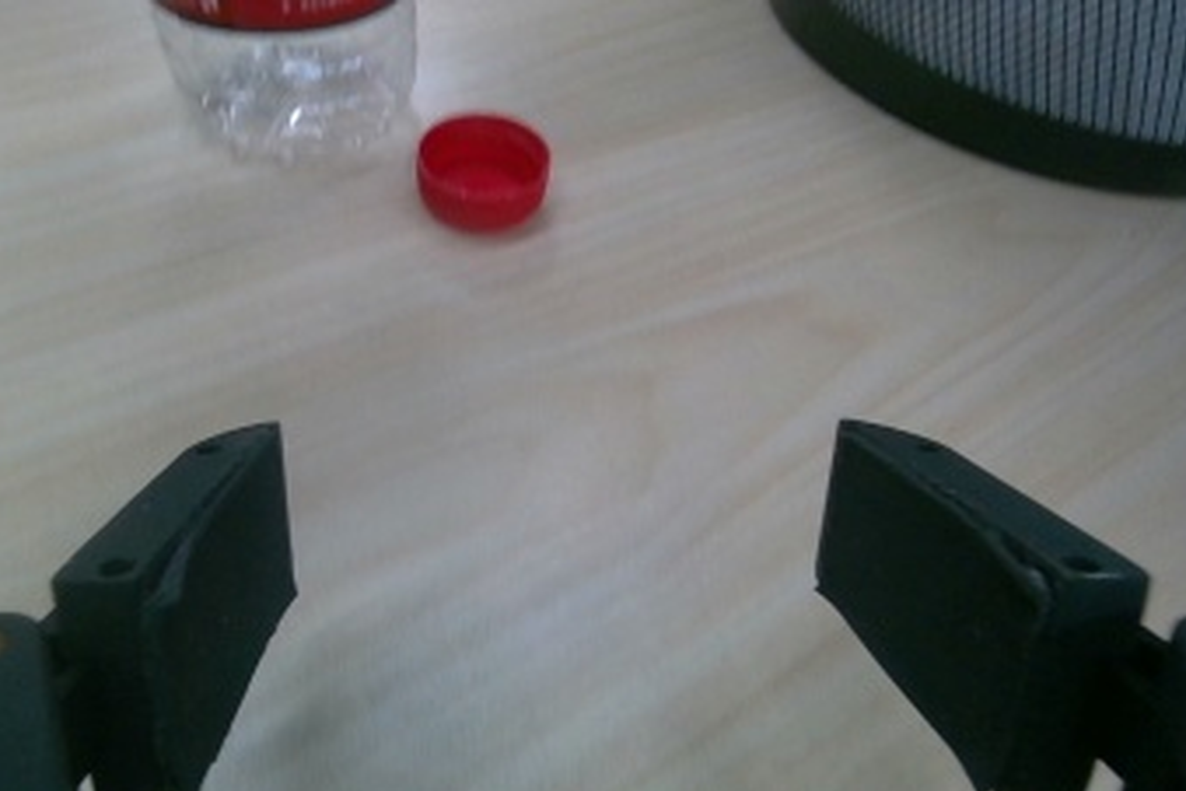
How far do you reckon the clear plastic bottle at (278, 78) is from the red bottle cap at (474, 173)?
5.2 cm
